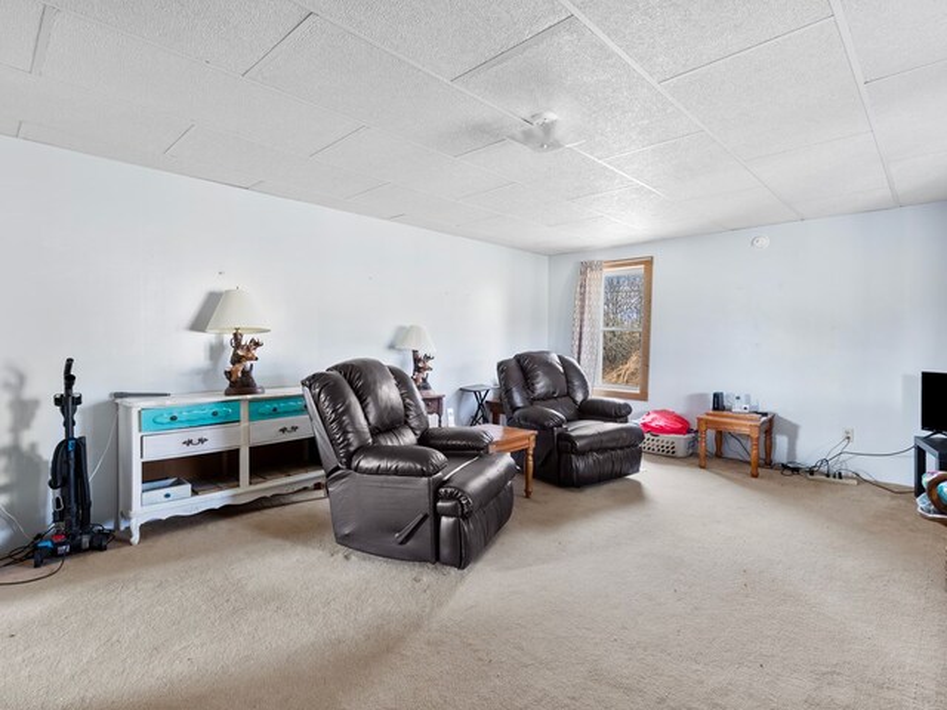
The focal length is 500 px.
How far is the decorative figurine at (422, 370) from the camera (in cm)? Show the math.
Endpoints: (420, 351), (420, 390)
True size ~ 36.8 cm
Apparent size = 390 - 351 = 39 px
Depth = focal length * true size / apparent size = 500 * 36.8 / 39 = 471.8 cm
